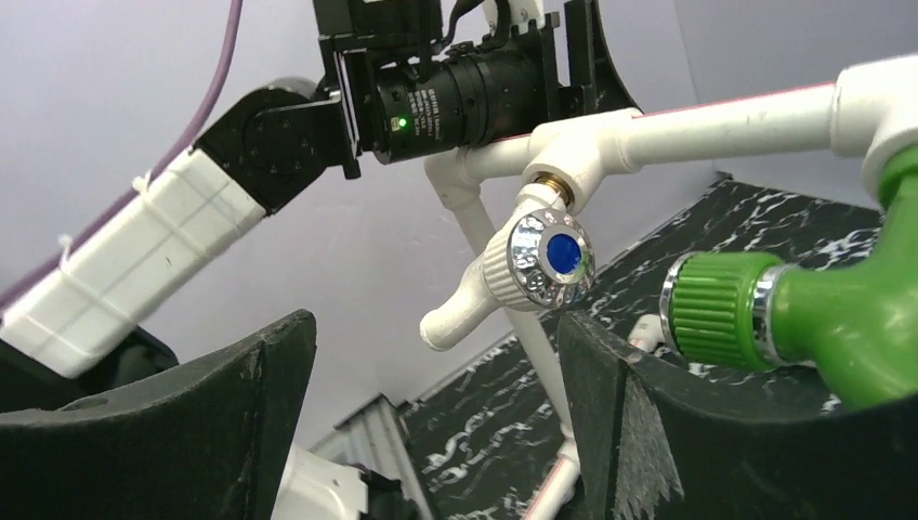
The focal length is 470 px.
(1) Which way in the image would the green faucet @ 802,326 need to slide to cover the white faucet @ 509,286, right or left?
Solution: left
(2) Putting the white faucet @ 509,286 into the spot the green faucet @ 802,326 currently occupies means moving it which way in the image, right or left?
Solution: right
(3) To get the white faucet @ 509,286 sharp after focusing on the green faucet @ 802,326, would the focus have to move closer in?
Solution: no
(4) With two side-by-side cameras at this spot, which would have the bigger pixel offset between views: the green faucet @ 802,326 or the white faucet @ 509,286?
Solution: the green faucet
